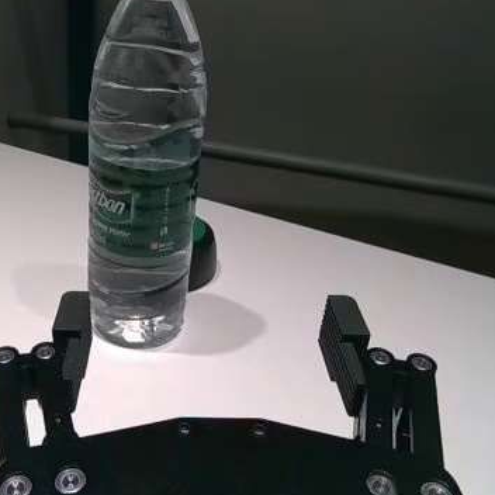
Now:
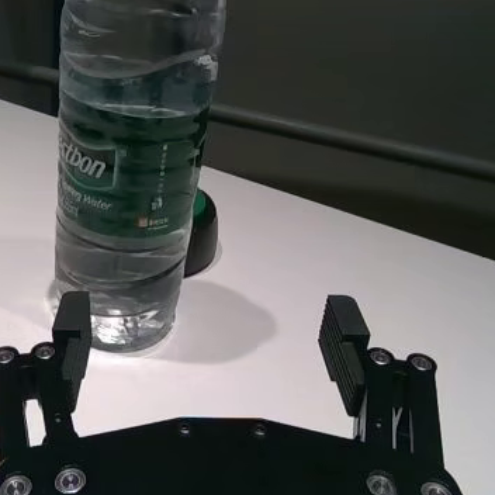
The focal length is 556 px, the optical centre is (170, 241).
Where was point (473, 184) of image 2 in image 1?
[461, 204]
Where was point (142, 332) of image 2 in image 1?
[157, 333]
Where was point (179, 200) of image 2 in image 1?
[181, 228]
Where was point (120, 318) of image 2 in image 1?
[139, 321]
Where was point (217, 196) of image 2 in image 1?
[215, 224]
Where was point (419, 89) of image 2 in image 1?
[404, 119]
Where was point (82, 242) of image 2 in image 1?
[108, 263]
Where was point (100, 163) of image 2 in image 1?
[121, 203]
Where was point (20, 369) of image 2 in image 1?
on the gripper
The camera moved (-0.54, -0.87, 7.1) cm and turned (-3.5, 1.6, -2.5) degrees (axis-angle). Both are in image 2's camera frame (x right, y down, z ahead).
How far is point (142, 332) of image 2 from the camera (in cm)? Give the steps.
Match in image 1: (157, 333)
Lens distortion: small
With the camera's turn undone = (157, 333) rotated by (3.5, -1.6, 2.5) degrees = (138, 298)
Disparity in y = 298 - 332 = -34 px
Pixels from centre = 298 - 241 = 57 px
Depth = (focal length * move down - pixels from centre * move ahead) / disparity = (556 * (-0.87) - 57 * 7.1) / (-34) = (-483.72 - 404.7) / (-34) = -888.42 / (-34) = 26.1 cm
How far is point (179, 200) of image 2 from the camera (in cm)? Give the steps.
Match in image 1: (181, 228)
Lens distortion: small
With the camera's turn undone = (181, 228) rotated by (3.5, -1.6, 2.5) degrees = (167, 194)
Disparity in x = 167 - 179 = -12 px
Pixels from centre = 167 - 170 = -3 px
Depth = (focal length * move right - pixels from centre * move ahead) / disparity = (556 * (-0.54) - (-3) * 7.1) / (-12) = (-300.24 - (-21.3)) / (-12) = -278.94 / (-12) = 23.2 cm
